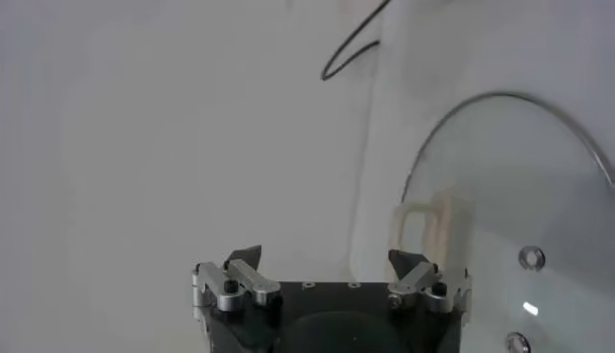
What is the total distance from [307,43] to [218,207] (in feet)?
1.196

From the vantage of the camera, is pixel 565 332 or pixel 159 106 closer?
pixel 565 332

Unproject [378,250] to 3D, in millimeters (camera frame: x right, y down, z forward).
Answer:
(111, 117, 508)

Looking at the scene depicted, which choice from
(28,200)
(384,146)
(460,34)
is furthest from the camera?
(28,200)

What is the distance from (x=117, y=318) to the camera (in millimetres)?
620

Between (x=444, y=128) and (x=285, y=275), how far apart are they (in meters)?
0.454

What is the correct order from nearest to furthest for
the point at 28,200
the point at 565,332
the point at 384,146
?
the point at 565,332, the point at 384,146, the point at 28,200

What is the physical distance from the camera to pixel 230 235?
635mm

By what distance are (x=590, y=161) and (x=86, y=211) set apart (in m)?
0.720

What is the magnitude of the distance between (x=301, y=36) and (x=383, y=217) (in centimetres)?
37.7

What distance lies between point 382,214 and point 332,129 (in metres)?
0.218

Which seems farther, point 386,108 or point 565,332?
point 386,108

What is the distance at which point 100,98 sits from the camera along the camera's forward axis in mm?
574

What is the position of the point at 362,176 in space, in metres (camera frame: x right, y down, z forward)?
(0.107, -0.002, 0.631)

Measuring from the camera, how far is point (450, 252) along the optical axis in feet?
0.880

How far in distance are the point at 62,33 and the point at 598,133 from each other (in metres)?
0.747

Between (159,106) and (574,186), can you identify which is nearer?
(574,186)

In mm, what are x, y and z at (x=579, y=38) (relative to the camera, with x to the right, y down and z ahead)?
(170, -87, 197)

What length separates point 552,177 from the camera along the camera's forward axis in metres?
0.201

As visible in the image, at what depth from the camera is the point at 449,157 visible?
1.045 feet

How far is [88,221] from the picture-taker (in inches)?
23.49

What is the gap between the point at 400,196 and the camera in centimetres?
44.4

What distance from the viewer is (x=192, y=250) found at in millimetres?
627
